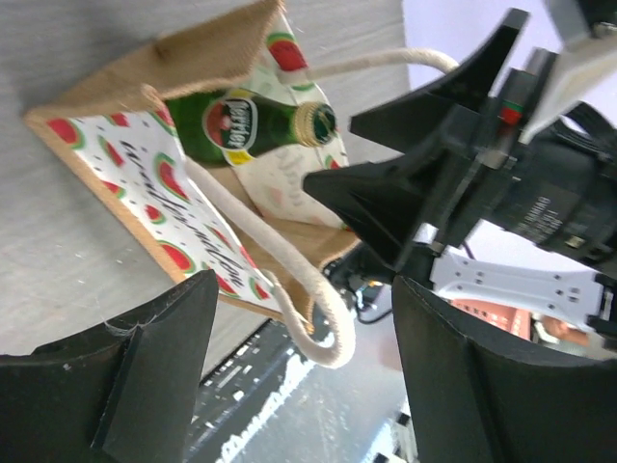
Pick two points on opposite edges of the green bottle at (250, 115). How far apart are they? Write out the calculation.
Real size ≈ 4.6 cm
Endpoints: (248, 91), (255, 157)
Apparent size = √((255 − 248)² + (157 − 91)²) = 66 px
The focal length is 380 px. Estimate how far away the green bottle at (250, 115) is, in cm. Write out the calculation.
Distance = focal length × real size / apparent size = 380 × 4.6 / 66 = 26.5 cm
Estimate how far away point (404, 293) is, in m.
0.13
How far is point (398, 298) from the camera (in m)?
0.14
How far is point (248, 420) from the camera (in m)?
0.49
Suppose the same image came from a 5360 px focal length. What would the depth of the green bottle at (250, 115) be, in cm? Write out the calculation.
Distance = focal length × real size / apparent size = 5360 × 4.6 / 66 = 373.6 cm
